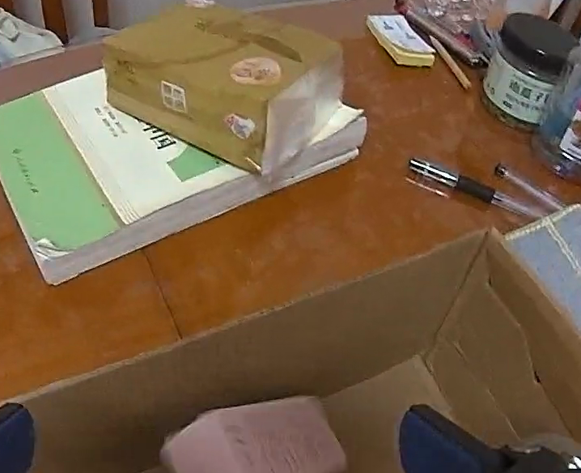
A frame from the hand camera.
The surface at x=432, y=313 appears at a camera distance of 11 inches.
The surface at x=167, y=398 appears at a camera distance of 9 inches.
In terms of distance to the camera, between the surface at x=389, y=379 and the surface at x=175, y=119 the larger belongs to the surface at x=175, y=119.
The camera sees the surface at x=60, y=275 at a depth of 13 inches.
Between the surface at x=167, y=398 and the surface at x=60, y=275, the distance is 6 inches.
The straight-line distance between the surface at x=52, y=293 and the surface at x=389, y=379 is 8 inches.
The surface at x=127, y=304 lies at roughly 13 inches from the camera.
